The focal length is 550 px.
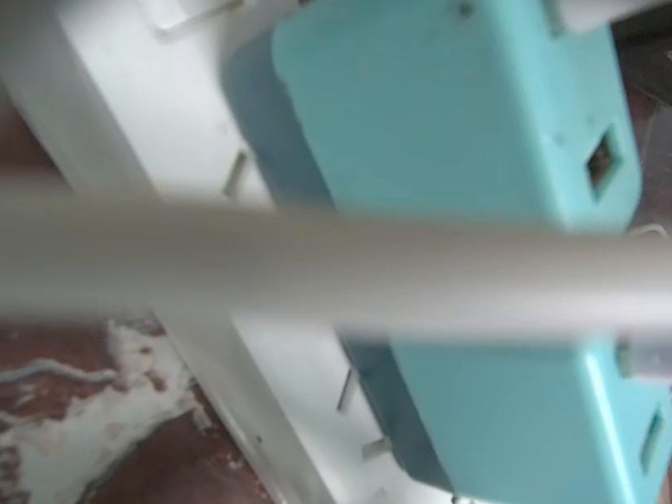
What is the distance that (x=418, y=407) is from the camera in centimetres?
9.1

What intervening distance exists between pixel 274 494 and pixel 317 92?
0.08 meters

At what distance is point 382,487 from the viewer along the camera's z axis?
10.3 cm

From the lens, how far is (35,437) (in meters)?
0.09

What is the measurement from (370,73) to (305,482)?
6.9 cm

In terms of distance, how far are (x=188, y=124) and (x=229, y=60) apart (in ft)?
0.04

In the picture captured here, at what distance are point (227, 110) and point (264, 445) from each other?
0.06 metres

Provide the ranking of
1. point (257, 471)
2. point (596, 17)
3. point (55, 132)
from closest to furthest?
point (596, 17) < point (55, 132) < point (257, 471)

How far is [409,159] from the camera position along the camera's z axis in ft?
0.22

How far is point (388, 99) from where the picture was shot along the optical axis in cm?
6.6

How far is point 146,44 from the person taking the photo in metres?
0.08

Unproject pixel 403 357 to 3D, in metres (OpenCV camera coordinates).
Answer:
(0.011, 0.016, 0.087)

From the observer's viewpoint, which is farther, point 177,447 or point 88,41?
point 177,447

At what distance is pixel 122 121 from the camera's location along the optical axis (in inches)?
2.98

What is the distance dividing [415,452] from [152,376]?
0.05m

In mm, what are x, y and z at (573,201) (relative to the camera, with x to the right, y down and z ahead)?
(26, -5, 61)

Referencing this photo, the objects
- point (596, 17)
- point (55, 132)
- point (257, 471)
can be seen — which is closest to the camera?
point (596, 17)

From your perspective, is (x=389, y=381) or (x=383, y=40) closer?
(x=383, y=40)

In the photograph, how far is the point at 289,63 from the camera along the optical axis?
0.07 metres

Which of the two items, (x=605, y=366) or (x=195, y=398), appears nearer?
(x=605, y=366)

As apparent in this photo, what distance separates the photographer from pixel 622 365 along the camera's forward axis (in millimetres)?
71

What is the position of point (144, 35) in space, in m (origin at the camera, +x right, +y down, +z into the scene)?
(-0.026, -0.027, 0.078)

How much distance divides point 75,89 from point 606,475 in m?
0.09
